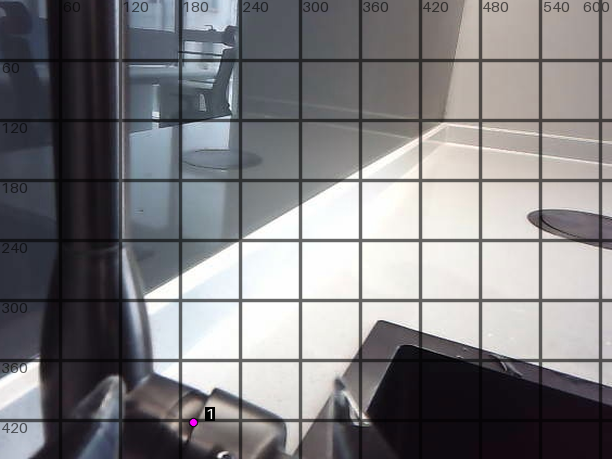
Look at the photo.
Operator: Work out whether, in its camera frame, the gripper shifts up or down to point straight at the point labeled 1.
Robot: down
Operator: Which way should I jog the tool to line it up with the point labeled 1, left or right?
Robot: left
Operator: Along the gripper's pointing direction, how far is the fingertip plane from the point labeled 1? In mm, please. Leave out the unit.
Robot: 45
